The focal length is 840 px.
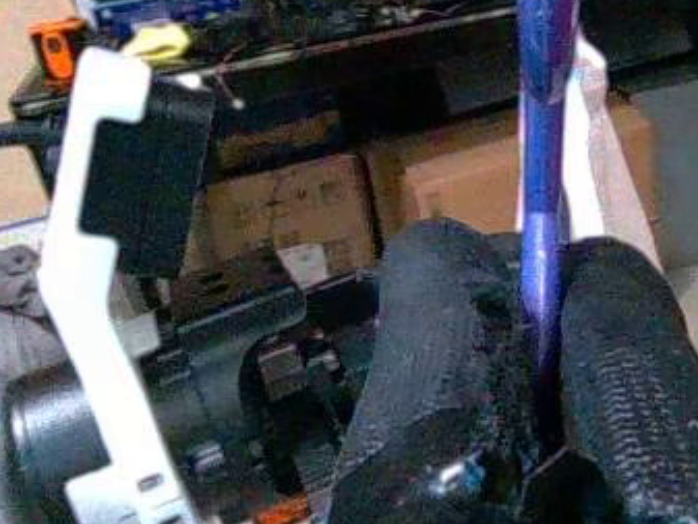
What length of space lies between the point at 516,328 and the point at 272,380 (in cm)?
12.9

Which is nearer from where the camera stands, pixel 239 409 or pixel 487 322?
pixel 487 322

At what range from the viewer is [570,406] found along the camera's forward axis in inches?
2.62

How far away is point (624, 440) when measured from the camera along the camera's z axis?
0.060m

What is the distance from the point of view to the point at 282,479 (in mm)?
202

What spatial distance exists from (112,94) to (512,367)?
125 millimetres

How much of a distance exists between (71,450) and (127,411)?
0.022 metres

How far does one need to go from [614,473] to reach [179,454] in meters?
0.151

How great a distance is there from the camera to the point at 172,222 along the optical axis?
184mm

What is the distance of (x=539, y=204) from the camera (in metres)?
0.083

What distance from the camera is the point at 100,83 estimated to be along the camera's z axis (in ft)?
0.556

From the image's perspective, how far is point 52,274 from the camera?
17.8 centimetres

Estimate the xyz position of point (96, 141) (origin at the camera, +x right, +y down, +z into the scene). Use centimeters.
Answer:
(-4.9, -2.4, 17.2)

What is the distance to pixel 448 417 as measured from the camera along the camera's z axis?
0.210ft

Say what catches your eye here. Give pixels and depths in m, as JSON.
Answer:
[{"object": "blue bar", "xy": [549, 32], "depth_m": 0.072}]

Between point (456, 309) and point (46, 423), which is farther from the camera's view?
point (46, 423)

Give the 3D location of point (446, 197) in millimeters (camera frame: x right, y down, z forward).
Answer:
(160, -105, 1346)
